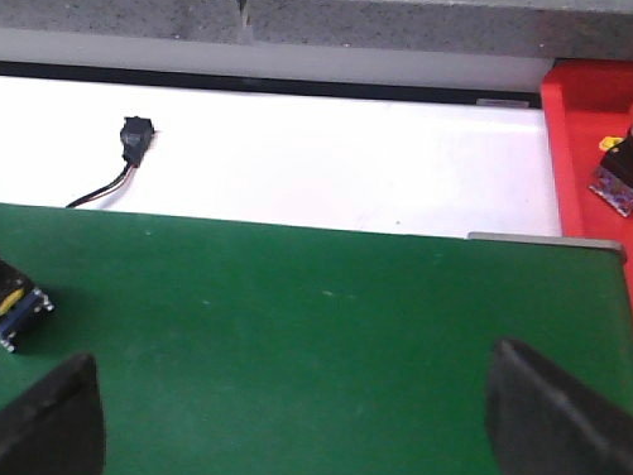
Input: What lateral offset separates the red tray at (588, 96) from the gripper's fingertips?
A) right 21.0 cm
B) left 21.0 cm
Output: A) right 21.0 cm
Input: Find the depth of the red tray at (588, 96).
A) 132.6 cm
B) 45.1 cm
C) 77.3 cm
Output: B) 45.1 cm
